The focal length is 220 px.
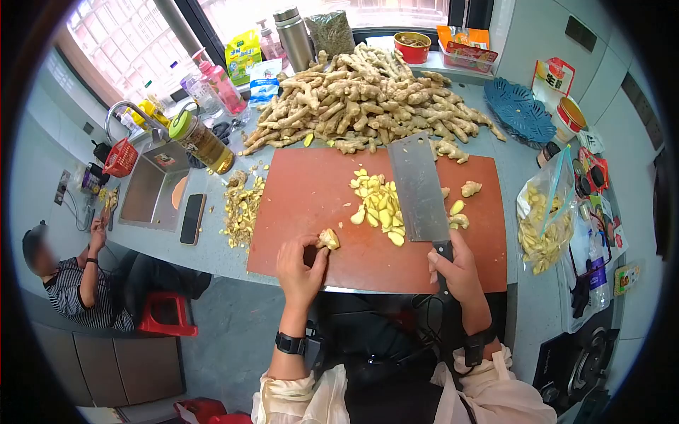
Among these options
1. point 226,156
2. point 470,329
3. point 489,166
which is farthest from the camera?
point 226,156

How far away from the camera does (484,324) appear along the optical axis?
0.266 m

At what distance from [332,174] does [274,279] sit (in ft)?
0.830

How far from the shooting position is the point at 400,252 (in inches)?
14.78

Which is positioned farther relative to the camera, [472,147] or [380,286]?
[472,147]

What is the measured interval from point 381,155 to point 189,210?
53.2cm

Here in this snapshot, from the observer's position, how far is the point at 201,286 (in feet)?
4.042

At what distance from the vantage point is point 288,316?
0.347m

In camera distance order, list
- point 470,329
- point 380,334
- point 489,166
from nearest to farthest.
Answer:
point 470,329, point 489,166, point 380,334

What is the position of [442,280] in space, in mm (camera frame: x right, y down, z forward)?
(168, 122, 316)

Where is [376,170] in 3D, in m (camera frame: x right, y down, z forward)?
(0.073, -0.076, 0.442)

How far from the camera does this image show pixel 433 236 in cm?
33.1

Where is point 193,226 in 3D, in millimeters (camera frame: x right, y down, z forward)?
(-394, 52, 481)

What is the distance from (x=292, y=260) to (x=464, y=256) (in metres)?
0.274

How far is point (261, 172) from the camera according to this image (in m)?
0.510

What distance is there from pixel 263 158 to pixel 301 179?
146mm

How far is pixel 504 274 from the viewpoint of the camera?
0.319 meters

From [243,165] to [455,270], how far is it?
545 mm

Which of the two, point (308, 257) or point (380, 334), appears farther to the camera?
point (380, 334)

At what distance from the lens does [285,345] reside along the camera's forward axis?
1.067 feet

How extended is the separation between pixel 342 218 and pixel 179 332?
62.95 inches

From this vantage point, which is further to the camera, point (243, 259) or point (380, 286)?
point (243, 259)

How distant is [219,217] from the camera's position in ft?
1.614
